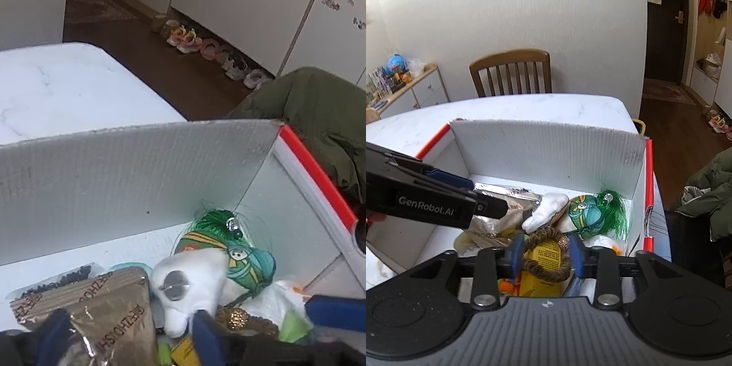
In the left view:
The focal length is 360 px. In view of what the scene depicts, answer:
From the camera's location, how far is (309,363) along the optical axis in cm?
8.3

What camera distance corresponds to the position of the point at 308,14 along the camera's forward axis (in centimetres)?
165.6

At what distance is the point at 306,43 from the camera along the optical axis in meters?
1.73

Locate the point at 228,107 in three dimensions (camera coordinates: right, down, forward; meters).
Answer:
(0.253, -0.412, 1.937)

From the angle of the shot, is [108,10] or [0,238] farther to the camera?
[108,10]

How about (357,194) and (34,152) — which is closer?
(34,152)

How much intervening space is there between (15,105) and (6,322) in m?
0.25

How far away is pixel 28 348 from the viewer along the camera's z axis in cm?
9.0

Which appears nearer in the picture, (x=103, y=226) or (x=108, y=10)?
(x=103, y=226)

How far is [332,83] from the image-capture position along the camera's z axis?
2.044ft

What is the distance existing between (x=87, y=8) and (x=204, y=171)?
264.1 cm

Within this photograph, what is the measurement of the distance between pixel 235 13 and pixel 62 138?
2.11 metres

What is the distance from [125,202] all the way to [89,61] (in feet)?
0.93

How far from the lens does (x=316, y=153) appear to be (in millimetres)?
641

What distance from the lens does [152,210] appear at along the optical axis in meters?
0.28

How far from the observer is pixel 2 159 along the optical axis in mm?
175

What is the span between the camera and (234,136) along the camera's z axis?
0.831ft

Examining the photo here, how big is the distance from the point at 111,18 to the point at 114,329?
8.546ft

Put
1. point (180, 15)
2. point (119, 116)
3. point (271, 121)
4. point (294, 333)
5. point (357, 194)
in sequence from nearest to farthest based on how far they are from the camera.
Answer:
1. point (294, 333)
2. point (271, 121)
3. point (119, 116)
4. point (357, 194)
5. point (180, 15)

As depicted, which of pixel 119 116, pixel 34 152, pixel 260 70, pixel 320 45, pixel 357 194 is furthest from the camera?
pixel 260 70

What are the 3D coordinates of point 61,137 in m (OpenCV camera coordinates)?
(-0.065, -0.025, 0.187)

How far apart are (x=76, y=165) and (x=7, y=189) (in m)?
0.04

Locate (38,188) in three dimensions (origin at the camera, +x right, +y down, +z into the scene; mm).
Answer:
(-85, 2, 203)
